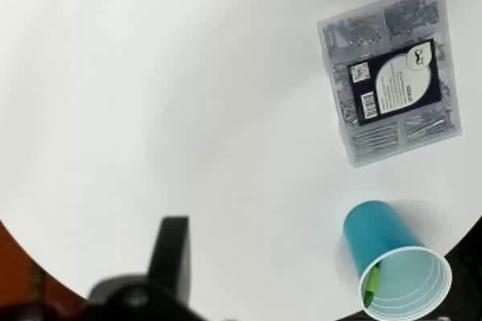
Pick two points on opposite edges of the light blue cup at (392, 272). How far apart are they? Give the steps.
Physical span ≈ 12.6 cm
Endpoints: (344, 226), (432, 311)
Span in the image = √((432 − 344)² + (311 − 226)²) = 122 px
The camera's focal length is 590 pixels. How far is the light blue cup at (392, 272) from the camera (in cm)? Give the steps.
Depth = focal length × physical span ÷ span in the image = 590 × 12.6 ÷ 122 = 60.9 cm
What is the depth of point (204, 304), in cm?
72.6
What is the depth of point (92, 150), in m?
0.618
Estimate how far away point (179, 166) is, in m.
0.634
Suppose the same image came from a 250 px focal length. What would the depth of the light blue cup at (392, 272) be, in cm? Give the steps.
Depth = focal length × physical span ÷ span in the image = 250 × 12.6 ÷ 122 = 25.8 cm
